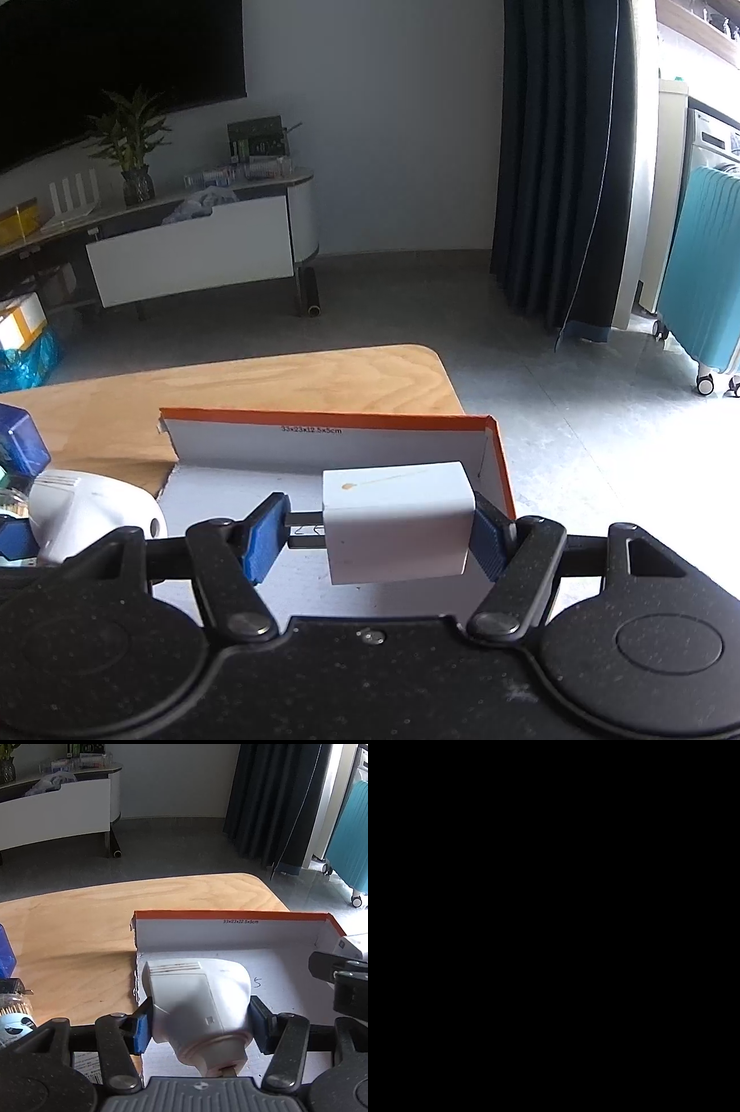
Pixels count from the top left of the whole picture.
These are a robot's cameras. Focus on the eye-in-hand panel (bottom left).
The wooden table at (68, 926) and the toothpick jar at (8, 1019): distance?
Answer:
Approximately 16.2 cm
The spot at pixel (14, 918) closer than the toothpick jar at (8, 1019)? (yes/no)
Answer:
No
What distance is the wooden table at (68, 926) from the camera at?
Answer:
Approximately 30.5 cm
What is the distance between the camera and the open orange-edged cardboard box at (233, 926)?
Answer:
Approximately 28.0 cm
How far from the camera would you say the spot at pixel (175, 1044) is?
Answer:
Approximately 11.5 cm
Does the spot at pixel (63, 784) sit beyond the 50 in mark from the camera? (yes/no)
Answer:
No
